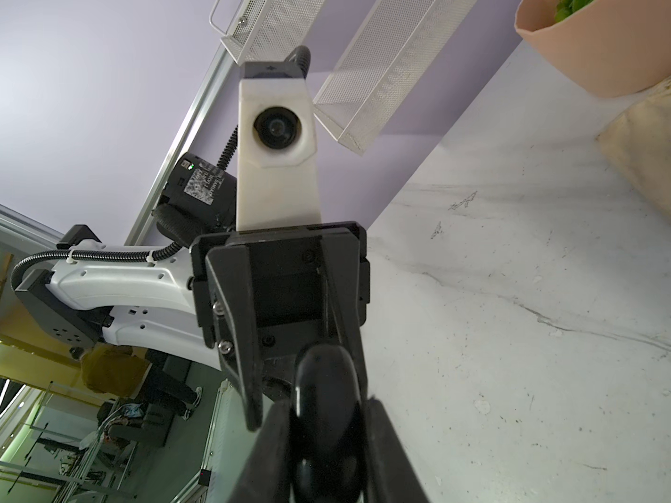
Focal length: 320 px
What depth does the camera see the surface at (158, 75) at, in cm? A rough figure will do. ~53 cm.
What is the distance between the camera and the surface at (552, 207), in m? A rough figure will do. ~0.35 m.
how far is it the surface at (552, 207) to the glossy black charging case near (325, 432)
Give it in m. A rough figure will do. ~0.37 m.
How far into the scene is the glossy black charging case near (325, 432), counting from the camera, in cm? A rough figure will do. ~8 cm.
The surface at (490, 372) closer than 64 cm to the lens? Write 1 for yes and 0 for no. 1
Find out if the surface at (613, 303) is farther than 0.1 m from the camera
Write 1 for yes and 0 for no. 1
